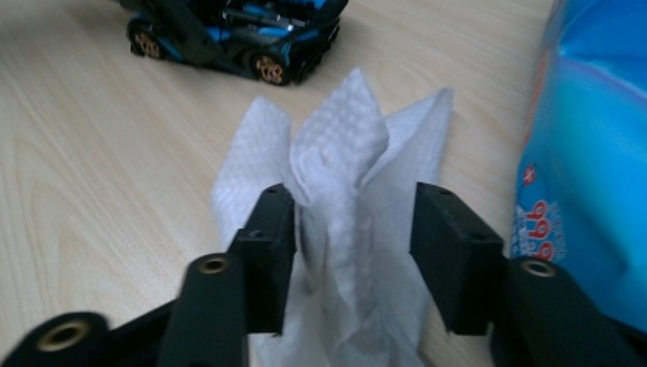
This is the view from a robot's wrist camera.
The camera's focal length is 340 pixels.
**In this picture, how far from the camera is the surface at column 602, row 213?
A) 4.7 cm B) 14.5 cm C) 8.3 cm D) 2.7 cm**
C)

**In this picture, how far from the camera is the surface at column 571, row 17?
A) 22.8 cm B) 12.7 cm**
B)

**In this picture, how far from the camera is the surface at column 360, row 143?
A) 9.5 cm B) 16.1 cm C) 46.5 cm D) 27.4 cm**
A)

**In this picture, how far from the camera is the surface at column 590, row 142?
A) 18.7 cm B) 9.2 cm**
B)

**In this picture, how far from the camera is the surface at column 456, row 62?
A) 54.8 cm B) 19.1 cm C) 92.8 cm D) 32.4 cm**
B)

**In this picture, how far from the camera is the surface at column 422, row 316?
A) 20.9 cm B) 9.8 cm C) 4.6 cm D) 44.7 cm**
B)

